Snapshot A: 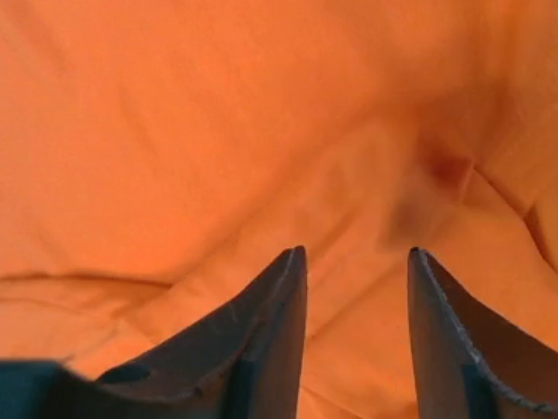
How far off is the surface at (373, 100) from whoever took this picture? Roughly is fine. 208 mm.
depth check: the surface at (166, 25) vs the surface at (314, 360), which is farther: The surface at (314, 360).
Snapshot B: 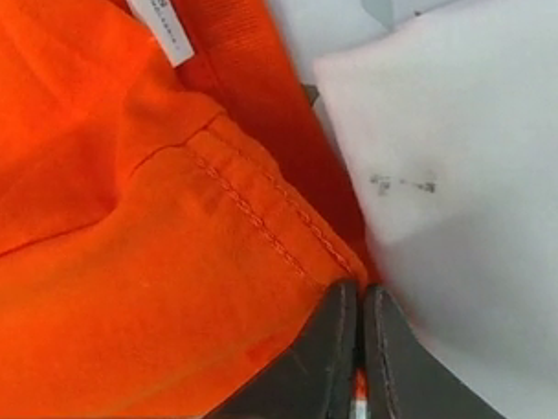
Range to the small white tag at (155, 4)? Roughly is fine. 170 mm.
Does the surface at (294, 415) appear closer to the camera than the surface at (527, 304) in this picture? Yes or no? Yes.
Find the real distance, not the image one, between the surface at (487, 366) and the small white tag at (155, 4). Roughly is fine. 110 mm.
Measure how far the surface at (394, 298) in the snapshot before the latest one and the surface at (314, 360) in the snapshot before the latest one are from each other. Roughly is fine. 53 mm.
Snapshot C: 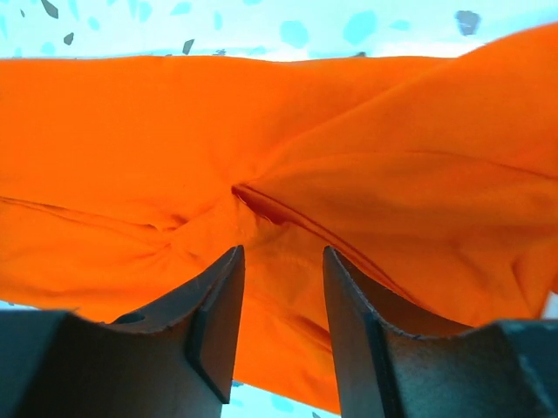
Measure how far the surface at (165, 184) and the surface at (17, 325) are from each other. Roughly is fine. 182 mm.
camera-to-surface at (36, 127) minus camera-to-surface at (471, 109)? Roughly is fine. 106 mm.
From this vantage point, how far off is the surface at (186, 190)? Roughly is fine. 202 mm.
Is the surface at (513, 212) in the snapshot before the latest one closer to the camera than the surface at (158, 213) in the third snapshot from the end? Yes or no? Yes.
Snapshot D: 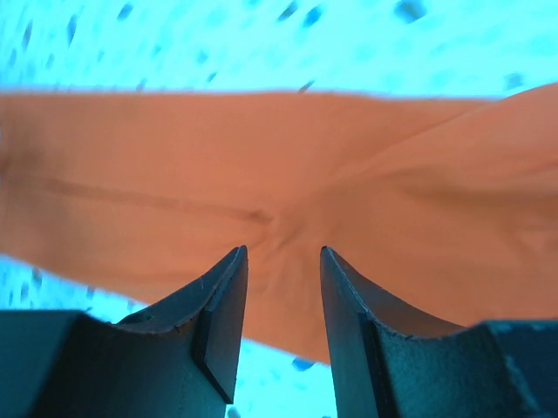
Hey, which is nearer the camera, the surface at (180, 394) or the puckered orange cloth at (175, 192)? The surface at (180, 394).
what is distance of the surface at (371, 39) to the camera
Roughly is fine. 247 mm.
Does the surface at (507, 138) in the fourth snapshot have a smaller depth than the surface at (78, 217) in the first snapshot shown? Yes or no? Yes.
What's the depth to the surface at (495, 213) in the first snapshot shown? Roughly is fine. 201 mm.
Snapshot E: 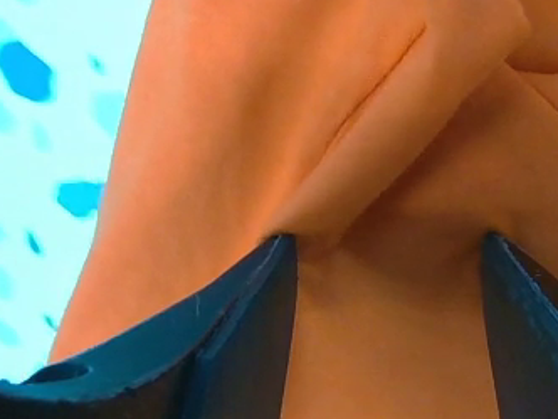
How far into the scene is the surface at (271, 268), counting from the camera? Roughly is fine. 121 mm.
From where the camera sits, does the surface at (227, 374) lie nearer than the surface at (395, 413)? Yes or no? Yes.
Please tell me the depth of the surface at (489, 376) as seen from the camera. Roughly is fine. 149 mm.
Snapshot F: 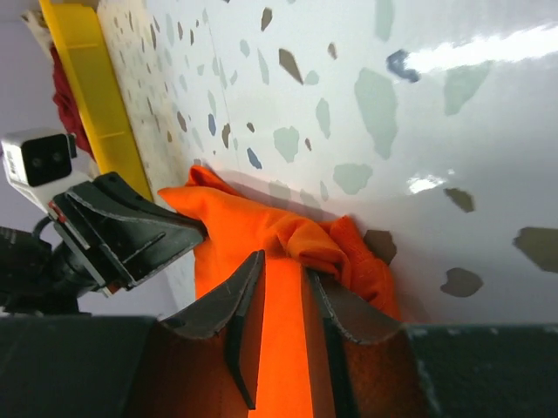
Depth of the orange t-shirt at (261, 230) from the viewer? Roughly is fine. 169 mm.
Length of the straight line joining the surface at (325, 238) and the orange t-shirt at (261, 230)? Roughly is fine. 46 mm.
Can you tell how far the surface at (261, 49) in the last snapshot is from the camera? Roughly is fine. 144 mm.
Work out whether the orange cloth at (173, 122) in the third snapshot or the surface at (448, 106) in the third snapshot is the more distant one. The orange cloth at (173, 122) in the third snapshot.
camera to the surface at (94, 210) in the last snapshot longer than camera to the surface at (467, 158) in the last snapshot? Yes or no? Yes.
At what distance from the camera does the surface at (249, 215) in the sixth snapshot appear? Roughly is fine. 183 mm.
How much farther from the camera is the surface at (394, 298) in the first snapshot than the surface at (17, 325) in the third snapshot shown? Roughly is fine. 204 mm.
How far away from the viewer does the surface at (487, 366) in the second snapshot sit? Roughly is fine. 149 mm.
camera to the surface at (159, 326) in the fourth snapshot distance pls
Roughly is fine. 67 mm.
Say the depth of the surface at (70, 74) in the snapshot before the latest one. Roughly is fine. 186 mm.
